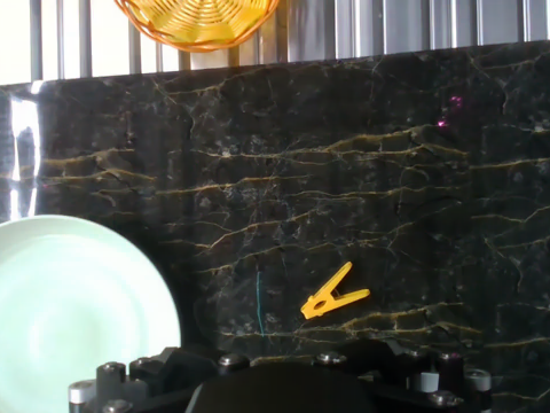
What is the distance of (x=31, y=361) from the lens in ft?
1.41

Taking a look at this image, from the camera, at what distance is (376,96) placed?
43.0cm

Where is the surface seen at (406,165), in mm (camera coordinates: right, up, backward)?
(110, 34, -430)

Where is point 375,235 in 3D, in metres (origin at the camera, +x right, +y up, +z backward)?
(0.084, -0.024, -0.431)

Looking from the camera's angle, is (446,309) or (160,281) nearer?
(160,281)

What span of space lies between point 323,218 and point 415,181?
0.271ft

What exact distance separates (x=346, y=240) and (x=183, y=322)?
15.2cm

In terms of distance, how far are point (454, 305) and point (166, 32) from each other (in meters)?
0.32

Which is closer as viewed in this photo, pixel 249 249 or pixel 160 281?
pixel 160 281

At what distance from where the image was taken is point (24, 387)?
1.413 ft

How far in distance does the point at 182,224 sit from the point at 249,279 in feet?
0.23

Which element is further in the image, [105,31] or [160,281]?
[105,31]

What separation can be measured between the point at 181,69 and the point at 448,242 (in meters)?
0.27

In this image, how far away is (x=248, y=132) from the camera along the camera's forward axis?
0.43 meters

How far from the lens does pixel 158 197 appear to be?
43.2cm

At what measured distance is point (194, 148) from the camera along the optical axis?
1.416ft

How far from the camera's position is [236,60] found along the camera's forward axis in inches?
16.96

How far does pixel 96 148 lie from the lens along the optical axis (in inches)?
17.01

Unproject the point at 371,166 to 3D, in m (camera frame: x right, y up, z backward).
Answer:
(0.081, 0.033, -0.430)

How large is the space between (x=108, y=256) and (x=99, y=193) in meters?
0.05

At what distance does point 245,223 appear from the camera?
1.418 feet
